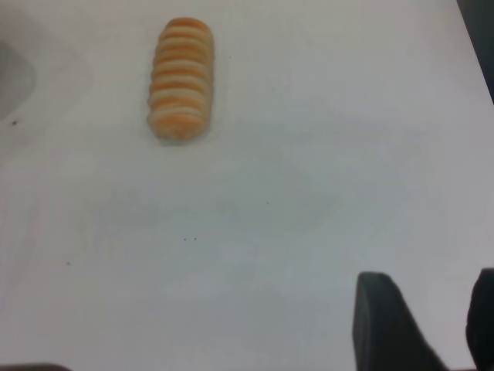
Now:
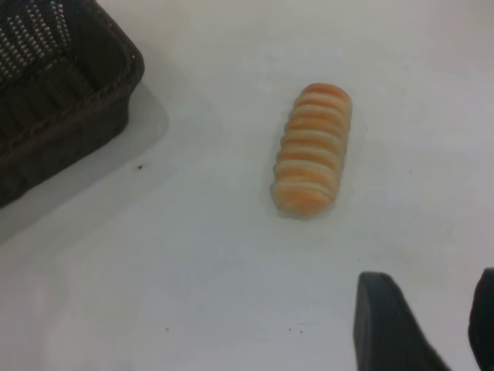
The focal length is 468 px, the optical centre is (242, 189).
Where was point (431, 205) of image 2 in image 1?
[293, 114]
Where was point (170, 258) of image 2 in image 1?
[61, 201]
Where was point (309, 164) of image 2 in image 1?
[179, 90]
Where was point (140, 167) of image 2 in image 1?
[14, 122]
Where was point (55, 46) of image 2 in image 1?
out of view
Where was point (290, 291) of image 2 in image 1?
[181, 207]
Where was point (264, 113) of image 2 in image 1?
[132, 53]
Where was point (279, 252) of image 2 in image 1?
[166, 176]
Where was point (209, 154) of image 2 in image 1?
[84, 100]
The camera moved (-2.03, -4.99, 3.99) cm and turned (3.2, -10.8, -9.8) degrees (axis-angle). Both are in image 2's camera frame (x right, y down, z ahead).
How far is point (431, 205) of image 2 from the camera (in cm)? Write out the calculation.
In image 1: (293, 114)
Lens distortion: small
Without the rotation = (293, 114) rotated by (-3.2, 10.8, 9.8) degrees = (395, 156)
Disparity in y = 156 − 205 = -49 px
Pixels from centre = 156 − 189 = -33 px
Depth = (focal length × move down − pixels from centre × move ahead) / disparity = (468 × (-4.99) − (-33) × 3.99) / (-49) = (-2335.32 − (-131.67)) / (-49) = -2203.65 / (-49) = 45.0 cm
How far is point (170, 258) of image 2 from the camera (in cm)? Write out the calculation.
In image 1: (61, 201)
Lens distortion: small
Without the rotation = (61, 201) rotated by (-3.2, 10.8, 9.8) degrees = (154, 204)
Disparity in y = 204 − 258 = -54 px
Pixels from centre = 204 − 189 = 15 px
Depth = (focal length × move down − pixels from centre × move ahead) / disparity = (468 × (-4.99) − 15 × 3.99) / (-54) = (-2335.32 − 59.85) / (-54) = -2395.17 / (-54) = 44.4 cm
